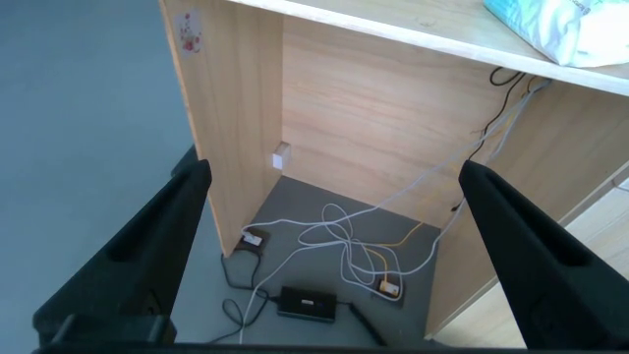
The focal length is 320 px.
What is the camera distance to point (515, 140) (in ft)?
2.915

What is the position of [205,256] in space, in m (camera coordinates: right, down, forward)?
(-0.411, 0.287, 1.234)

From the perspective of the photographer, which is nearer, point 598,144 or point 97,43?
point 598,144

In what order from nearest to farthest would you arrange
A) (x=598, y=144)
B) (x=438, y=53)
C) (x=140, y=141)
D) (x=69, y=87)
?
(x=598, y=144) → (x=438, y=53) → (x=140, y=141) → (x=69, y=87)

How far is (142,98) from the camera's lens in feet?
5.963

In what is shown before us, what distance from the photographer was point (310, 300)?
1.127 metres

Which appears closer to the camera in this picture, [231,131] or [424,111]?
[231,131]

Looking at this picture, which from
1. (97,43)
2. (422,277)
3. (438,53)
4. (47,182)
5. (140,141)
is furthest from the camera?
(97,43)

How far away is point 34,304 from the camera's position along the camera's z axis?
1.082 m

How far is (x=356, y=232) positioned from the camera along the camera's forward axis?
4.381 ft

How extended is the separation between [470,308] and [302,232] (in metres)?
0.670

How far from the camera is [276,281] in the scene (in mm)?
1191

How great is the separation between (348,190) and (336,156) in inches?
7.39

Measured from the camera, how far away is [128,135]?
5.350ft

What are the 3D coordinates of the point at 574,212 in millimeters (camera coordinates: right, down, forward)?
(458, 57, 566)

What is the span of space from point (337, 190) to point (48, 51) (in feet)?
6.905

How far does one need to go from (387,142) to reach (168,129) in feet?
3.742

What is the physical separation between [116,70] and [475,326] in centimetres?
224.9

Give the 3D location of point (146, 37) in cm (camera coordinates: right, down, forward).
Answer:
(-115.3, -98.6, 222.9)

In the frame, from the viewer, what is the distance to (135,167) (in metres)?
1.500

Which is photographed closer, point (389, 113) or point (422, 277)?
point (389, 113)

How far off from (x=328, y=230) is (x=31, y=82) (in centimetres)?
192.9

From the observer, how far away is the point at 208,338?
105.8 centimetres
